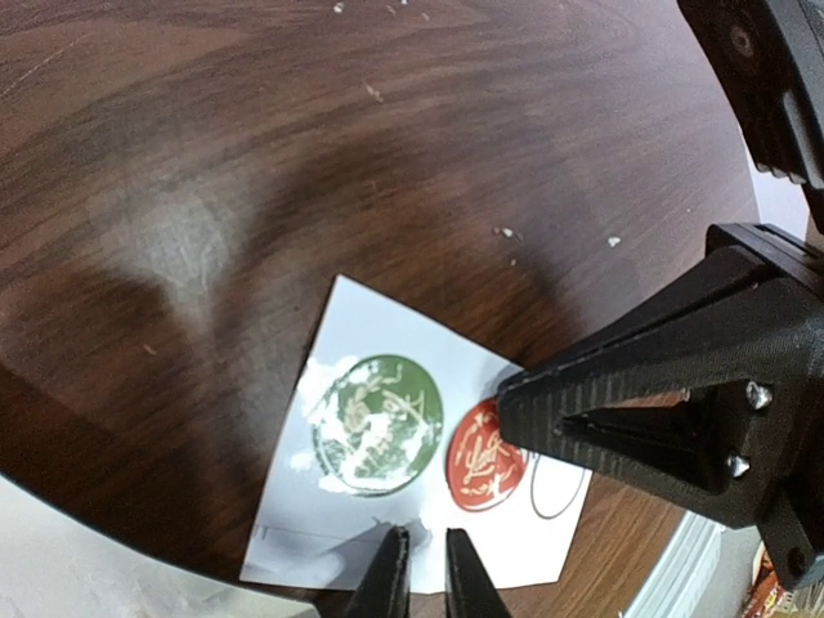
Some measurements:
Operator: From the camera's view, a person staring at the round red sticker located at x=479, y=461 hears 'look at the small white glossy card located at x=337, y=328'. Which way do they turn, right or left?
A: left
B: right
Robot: A
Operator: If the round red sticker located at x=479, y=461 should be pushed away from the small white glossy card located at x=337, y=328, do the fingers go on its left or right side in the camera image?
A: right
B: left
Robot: B
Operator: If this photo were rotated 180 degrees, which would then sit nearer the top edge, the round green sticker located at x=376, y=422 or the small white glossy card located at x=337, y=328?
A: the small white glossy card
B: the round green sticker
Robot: B
